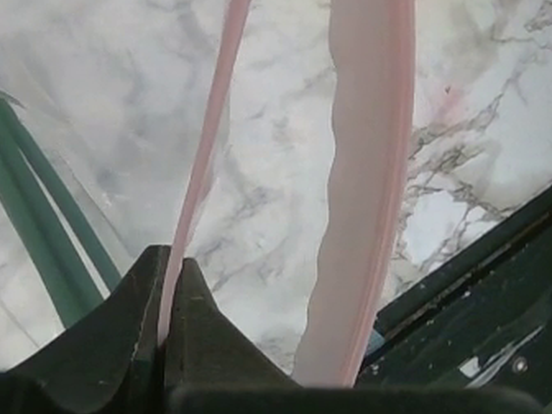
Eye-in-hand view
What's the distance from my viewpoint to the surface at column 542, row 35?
~0.487 m.
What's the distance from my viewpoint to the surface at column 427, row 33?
~0.440 m.
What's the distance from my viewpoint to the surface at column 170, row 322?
~0.099 m.
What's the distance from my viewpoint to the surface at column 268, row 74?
~0.390 m.
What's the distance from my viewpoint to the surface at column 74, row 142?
~0.341 m.
